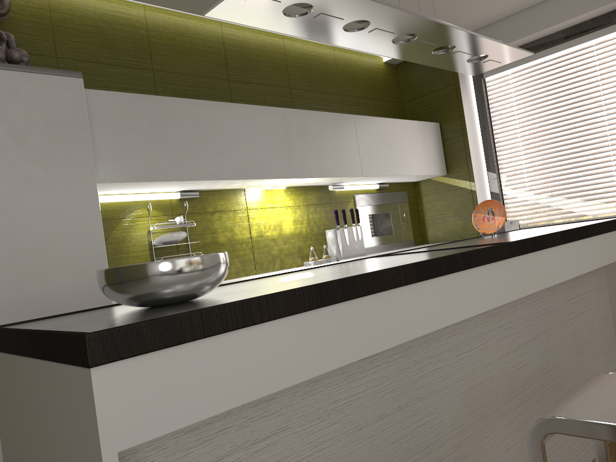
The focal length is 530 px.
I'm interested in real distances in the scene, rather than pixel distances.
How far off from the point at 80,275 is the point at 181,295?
115 centimetres

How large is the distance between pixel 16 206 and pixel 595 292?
110 inches

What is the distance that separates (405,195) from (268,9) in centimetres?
295

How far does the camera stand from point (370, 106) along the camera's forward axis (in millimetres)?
4327

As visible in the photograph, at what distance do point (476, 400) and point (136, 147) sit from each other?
1.85m

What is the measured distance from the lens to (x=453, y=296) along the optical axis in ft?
5.10

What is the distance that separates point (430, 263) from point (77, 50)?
222 centimetres

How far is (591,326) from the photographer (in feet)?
9.03

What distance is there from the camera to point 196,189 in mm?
3052

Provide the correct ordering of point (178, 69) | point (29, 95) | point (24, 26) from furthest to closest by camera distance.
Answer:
point (178, 69) > point (24, 26) > point (29, 95)

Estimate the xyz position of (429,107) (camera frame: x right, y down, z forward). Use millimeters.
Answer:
(1011, -1026, 4449)

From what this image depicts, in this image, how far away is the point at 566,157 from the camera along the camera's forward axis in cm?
389

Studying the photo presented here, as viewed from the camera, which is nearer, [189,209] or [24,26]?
[24,26]

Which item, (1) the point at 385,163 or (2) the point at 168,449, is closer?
(2) the point at 168,449

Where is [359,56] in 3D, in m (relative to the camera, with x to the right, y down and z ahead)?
(0.41, -1.41, 4.30)

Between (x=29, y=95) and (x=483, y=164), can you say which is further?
(x=483, y=164)

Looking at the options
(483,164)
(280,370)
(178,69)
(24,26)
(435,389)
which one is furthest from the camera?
(483,164)

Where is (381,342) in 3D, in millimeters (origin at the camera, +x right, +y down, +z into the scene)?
(180, 274, 1312)

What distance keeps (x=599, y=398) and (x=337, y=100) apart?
10.2 feet

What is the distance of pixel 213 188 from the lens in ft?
10.3

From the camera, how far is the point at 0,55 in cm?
222

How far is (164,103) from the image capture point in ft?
8.74

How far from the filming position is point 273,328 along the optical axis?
1090 millimetres
